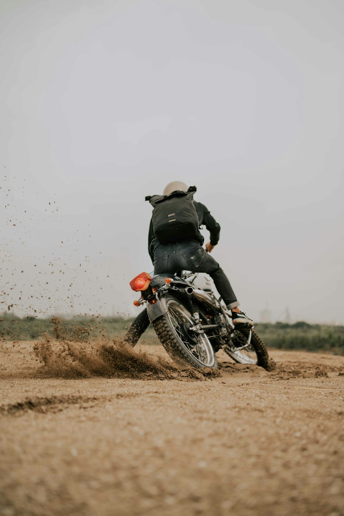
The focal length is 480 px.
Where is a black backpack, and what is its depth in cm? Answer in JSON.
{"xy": [174, 216], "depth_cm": 397.5}
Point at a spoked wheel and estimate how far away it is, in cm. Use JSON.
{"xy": [183, 337], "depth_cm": 393.7}
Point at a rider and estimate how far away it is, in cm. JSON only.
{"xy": [189, 261], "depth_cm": 404.9}
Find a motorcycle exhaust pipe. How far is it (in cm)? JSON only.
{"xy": [203, 297], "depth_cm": 418.3}
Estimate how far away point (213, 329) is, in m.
4.269
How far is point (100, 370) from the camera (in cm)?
371.7
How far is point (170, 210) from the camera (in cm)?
401.1
